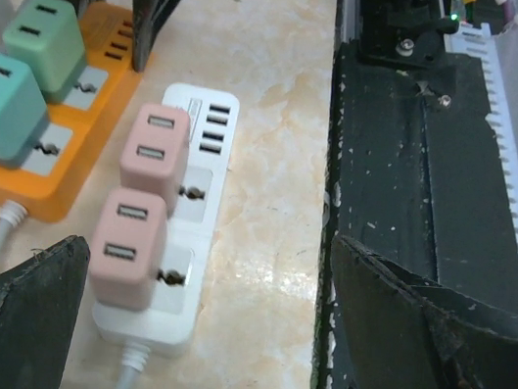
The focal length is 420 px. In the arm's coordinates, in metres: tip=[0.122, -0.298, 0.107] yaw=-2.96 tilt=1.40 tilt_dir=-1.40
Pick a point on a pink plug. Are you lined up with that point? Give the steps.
Pink plug: pixel (129, 232)
Going straight down, the gripper lands at: (204, 316)
Gap right in the image ≈ -0.033 m
Gap up in the image ≈ 0.018 m
Image right, in the arm's axes = (cos(yaw), sin(yaw)) = (cos(-2.96), sin(-2.96)) = (-0.984, -0.181)
Image up, in the arm's axes = (-sin(yaw), cos(yaw)) = (0.181, -0.984)
Move = gap right × image right + gap up × image up = -0.033 × (-0.984, -0.181) + 0.018 × (0.181, -0.984) = (0.036, -0.012) m
Target = tip + move = (0.122, -0.298) + (0.036, -0.012) = (0.158, -0.310) m
Distance to move = √(0.036² + (-0.012)²) = 0.038 m
Lined up (within 0.02 m)? 0.038 ≥ 0.02, so no
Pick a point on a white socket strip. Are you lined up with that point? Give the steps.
White socket strip: pixel (159, 327)
Going straight down, the gripper lands at: (204, 316)
Gap right in the image ≈ -0.022 m
Gap up in the image ≈ -0.013 m
Image right, in the arm's axes = (cos(yaw), sin(yaw)) = (cos(-2.96), sin(-2.96)) = (-0.984, -0.181)
Image up, in the arm's axes = (-sin(yaw), cos(yaw)) = (0.181, -0.984)
Move = gap right × image right + gap up × image up = -0.022 × (-0.984, -0.181) + (-0.013) × (0.181, -0.984) = (0.019, 0.017) m
Target = tip + move = (0.122, -0.298) + (0.019, 0.017) = (0.141, -0.281) m
Distance to move = √(0.019² + 0.017²) = 0.025 m
Lined up (within 0.02 m)? 0.025 ≥ 0.02, so no
